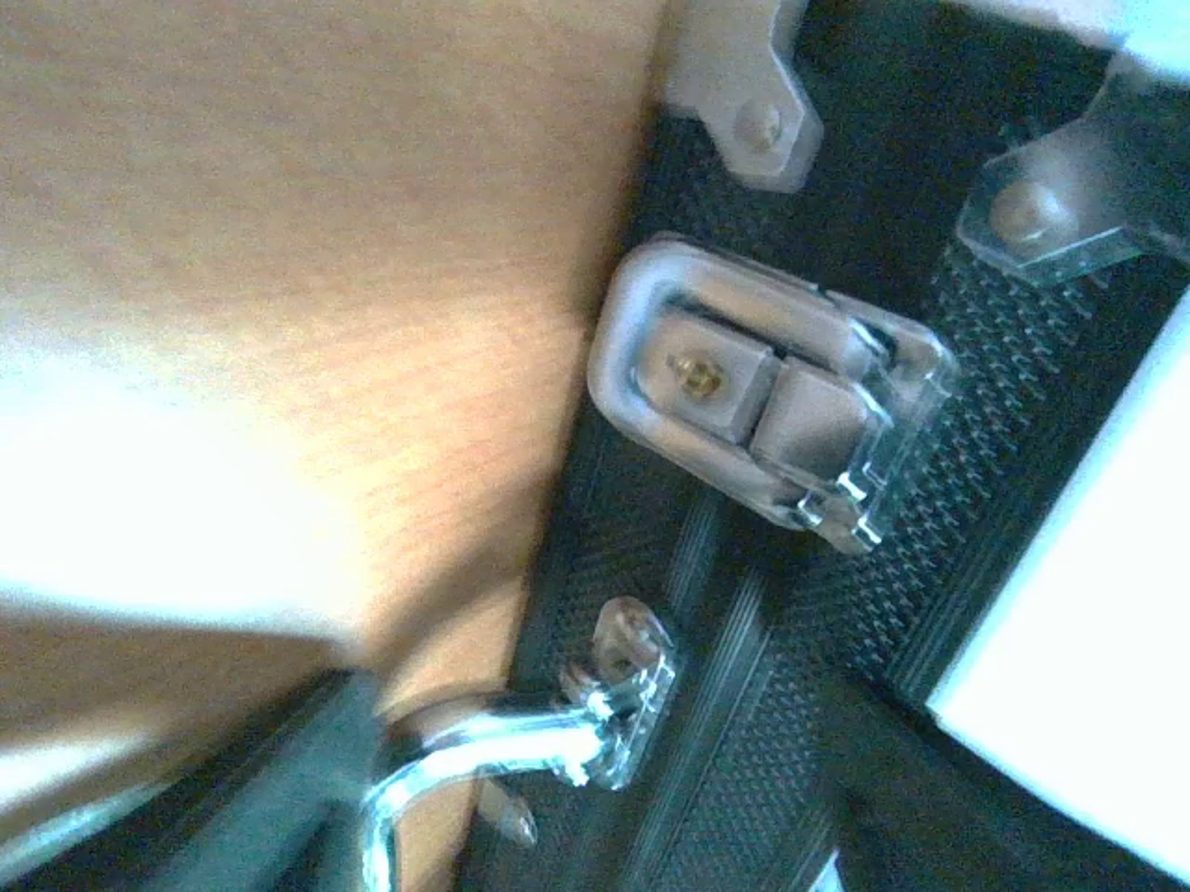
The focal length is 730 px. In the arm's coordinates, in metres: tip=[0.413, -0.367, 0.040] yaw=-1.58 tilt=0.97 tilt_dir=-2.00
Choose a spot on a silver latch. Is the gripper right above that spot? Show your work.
Silver latch: pixel (774, 400)
Going straight down, the gripper lands at: (448, 608)
Error right in the image ~ 0.029 m
Error up in the image ~ 0.036 m
Image right, in the arm's axes = (cos(yaw), sin(yaw)) = (cos(-1.58), sin(-1.58)) = (-0.009, -1.000)
Image up, in the arm's axes = (-sin(yaw), cos(yaw)) = (1.000, -0.009)
Move = error right * image right + error up * image up = 0.029 * (-0.009, -1.000) + 0.036 * (1.000, -0.009) = (0.036, -0.029) m
Target = tip + move = (0.413, -0.367) + (0.036, -0.029) = (0.449, -0.396) m
Distance to move = sqrt(0.036**2 + (-0.029)**2) = 0.046 m
Lined up (within 0.02 m)? 0.046 >= 0.02, so no
